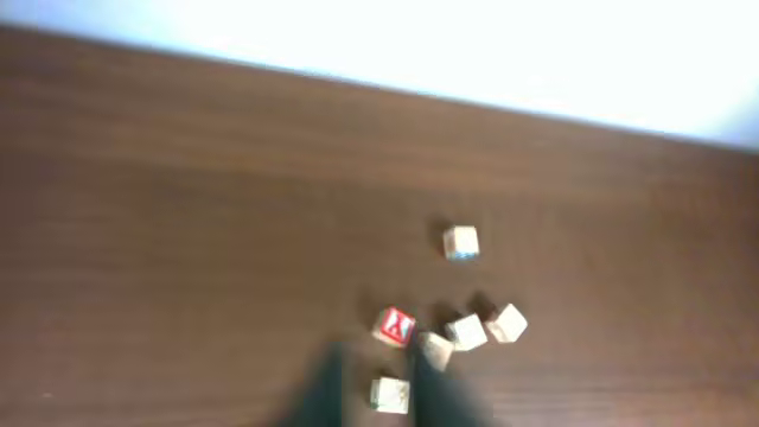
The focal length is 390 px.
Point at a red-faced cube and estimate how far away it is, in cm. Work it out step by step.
Location: (394, 327)
Edge pixels: (378, 319), (411, 335)
Span in pixels = sqrt((411 - 378)**2 + (335 - 319)**2) = 37 px
True span ~ 3.8 cm
Distance = focal length * true span / span in pixels = 390 * 3.8 / 37 = 40.1 cm
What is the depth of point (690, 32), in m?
0.469
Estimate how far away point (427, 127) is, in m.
0.542
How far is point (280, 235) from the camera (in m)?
0.426
